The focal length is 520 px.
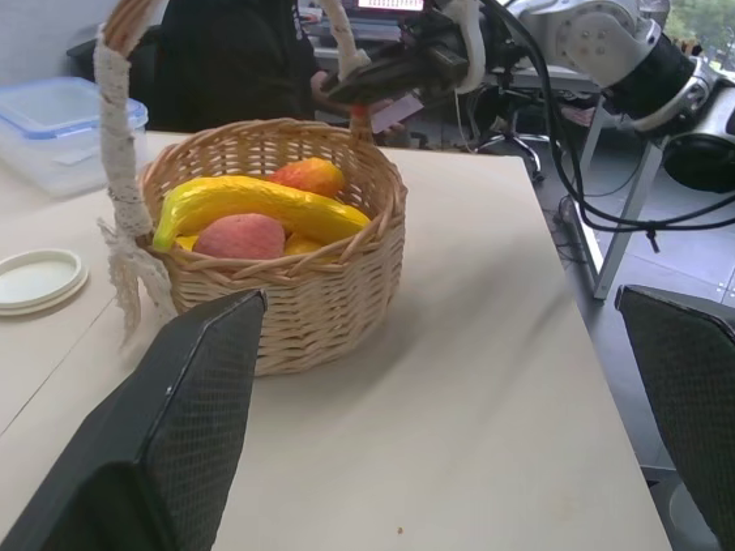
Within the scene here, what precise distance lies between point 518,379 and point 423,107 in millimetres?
205

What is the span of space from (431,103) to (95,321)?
305mm

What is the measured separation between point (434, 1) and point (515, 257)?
0.815ft

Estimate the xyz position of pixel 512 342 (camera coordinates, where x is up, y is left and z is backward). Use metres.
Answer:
(-0.052, -0.111, -0.394)

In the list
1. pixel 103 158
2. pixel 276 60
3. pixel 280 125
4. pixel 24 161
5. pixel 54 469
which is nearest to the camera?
pixel 54 469

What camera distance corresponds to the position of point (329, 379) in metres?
0.351

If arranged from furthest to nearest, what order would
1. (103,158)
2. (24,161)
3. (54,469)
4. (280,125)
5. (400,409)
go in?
(24,161) > (280,125) > (400,409) > (103,158) > (54,469)

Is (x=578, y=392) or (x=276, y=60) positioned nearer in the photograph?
(x=578, y=392)

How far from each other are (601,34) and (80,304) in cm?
44.9

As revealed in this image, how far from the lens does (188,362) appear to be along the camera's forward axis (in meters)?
0.068

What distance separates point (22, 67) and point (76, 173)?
0.428 meters

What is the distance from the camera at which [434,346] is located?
38.6cm

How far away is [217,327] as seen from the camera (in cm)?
7.8

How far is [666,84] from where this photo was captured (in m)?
0.373

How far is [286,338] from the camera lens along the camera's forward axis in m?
0.323

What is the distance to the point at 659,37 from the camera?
0.365 m

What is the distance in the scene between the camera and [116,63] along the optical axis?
240mm

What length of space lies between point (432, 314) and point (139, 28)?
28.0 cm

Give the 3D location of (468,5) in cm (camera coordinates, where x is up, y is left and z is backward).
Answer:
(17.5, -6.5, -32.8)

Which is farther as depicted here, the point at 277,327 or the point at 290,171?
the point at 290,171

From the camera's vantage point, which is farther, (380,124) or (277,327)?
(380,124)

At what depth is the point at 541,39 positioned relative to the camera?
36.7 cm

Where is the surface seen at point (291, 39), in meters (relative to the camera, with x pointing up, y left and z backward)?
(0.456, 0.147, -0.990)
